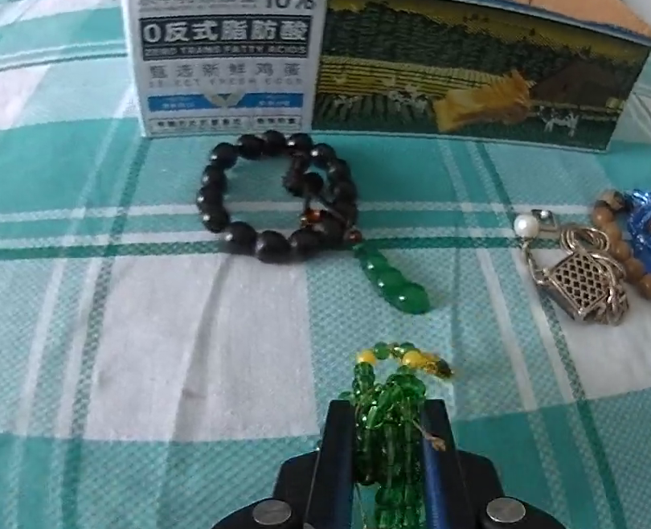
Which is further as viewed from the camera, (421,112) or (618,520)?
(421,112)

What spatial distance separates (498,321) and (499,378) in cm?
2.5

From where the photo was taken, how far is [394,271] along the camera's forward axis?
0.608ft

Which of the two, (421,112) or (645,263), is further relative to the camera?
(421,112)

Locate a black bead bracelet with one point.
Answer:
[274, 199]

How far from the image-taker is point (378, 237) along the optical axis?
204 millimetres

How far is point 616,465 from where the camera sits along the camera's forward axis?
14.3cm

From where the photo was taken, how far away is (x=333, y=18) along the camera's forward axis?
19.7 centimetres

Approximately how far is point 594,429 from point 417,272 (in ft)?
0.299

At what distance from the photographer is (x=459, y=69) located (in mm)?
222

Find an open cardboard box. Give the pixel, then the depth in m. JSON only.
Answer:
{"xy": [387, 62], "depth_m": 0.217}

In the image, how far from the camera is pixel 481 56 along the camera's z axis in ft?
0.711

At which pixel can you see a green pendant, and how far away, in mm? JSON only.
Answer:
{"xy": [394, 280], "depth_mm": 183}

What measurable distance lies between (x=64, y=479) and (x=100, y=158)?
15.2cm

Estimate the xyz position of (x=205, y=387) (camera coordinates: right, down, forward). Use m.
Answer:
(-0.039, 0.039, 0.153)

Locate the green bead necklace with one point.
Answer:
(387, 465)

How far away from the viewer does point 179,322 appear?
0.553 feet

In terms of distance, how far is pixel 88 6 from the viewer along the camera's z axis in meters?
0.352

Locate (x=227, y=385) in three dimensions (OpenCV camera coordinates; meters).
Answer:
(-0.032, 0.038, 0.155)

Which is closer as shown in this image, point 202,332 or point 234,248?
point 202,332

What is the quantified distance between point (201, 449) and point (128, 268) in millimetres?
78
